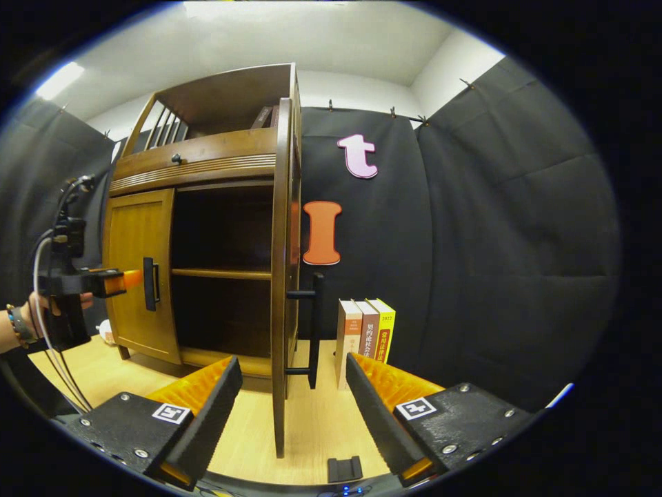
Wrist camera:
**What's the camera depth reading for the spot at pixel (x=176, y=373)? In mm, please. Number only.**
450

**What's the camera depth reading for the spot at pixel (x=241, y=326)? In mm, please. Number only.**
783

**What's the camera depth reading for the spot at pixel (x=214, y=133)? In mm, please. Number only.**
854

**What's the camera depth reading for the spot at pixel (x=265, y=167)? In mm, please. Number only.**
448

**What's the camera depth reading for the spot at pixel (x=194, y=104)? In mm, please. Number only.**
652

